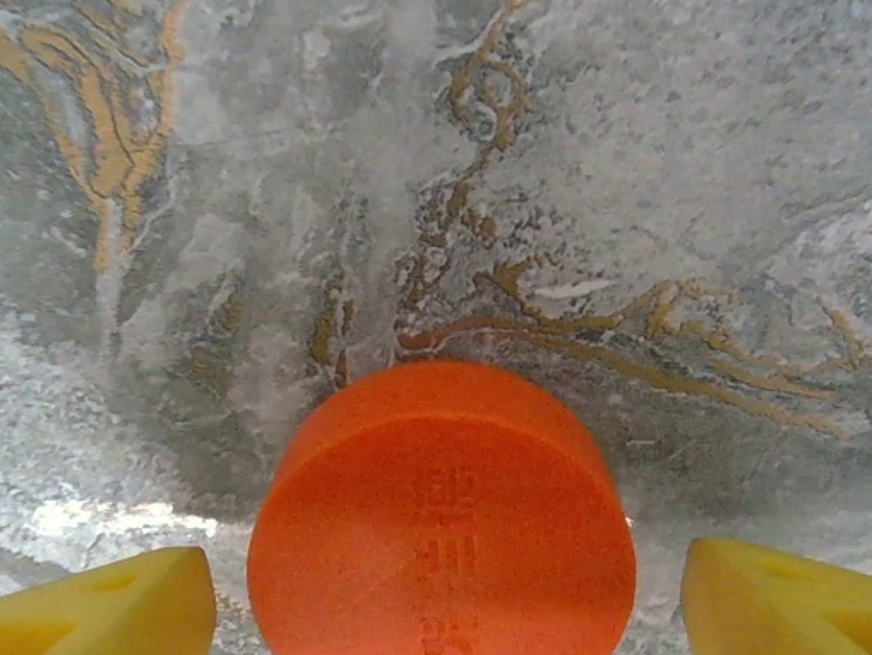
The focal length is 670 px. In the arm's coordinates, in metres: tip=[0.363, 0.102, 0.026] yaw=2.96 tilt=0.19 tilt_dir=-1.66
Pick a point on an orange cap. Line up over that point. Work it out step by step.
Orange cap: pixel (444, 561)
Where the gripper would land: (448, 574)
Gap right in the picture ≈ 0.000 m
Gap up in the picture ≈ 0.008 m
Picture right, in the arm's axes = (cos(yaw), sin(yaw)) = (cos(2.96), sin(2.96)) = (-0.984, 0.181)
Picture up, in the arm's axes = (-sin(yaw), cos(yaw)) = (-0.181, -0.984)
Move = gap right · picture right + gap up · picture up = 0.000 · (-0.984, 0.181) + 0.008 · (-0.181, -0.984) = (-0.001, -0.008) m
Target = tip + move = (0.363, 0.102) + (-0.001, -0.008) = (0.362, 0.094) m
Distance to move = √((-0.001)² + (-0.008)²) = 0.008 m
Already lined up (within 0.02 m)? 0.008 < 0.02, so yes
